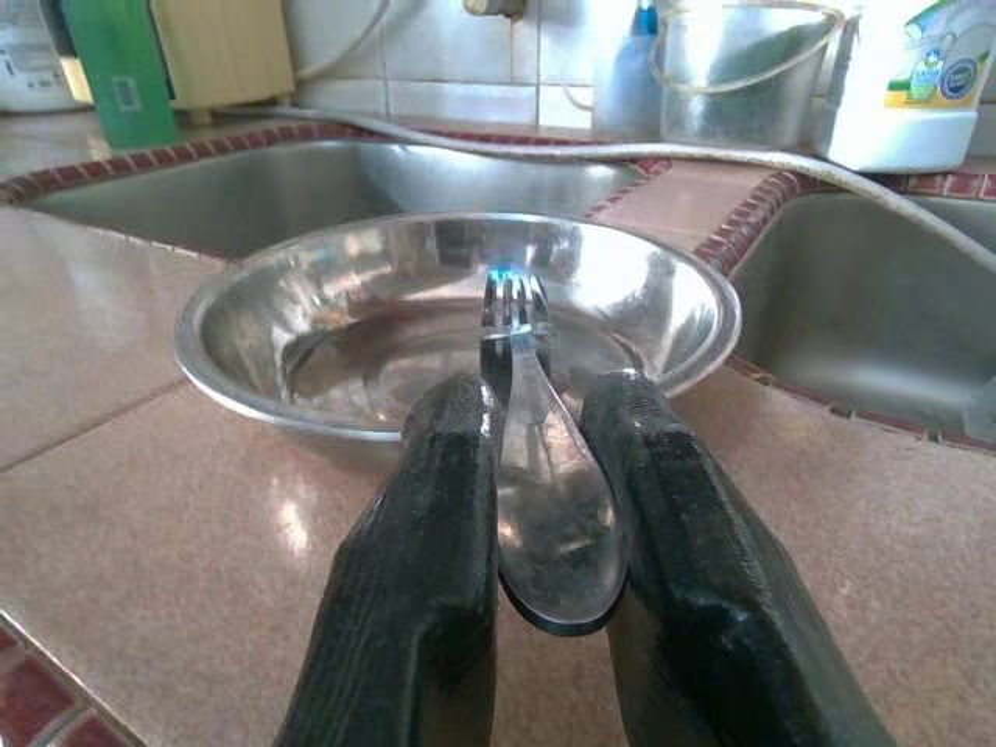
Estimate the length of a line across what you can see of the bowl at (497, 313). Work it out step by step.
Real size ≈ 15.1 cm
Edges: (180, 363), (725, 278)
Size in pixels = sqrt((725 - 180)^2 + (363 - 278)^2) = 552 px
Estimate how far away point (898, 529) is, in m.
0.127
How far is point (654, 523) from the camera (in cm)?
6.7
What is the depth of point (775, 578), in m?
0.060
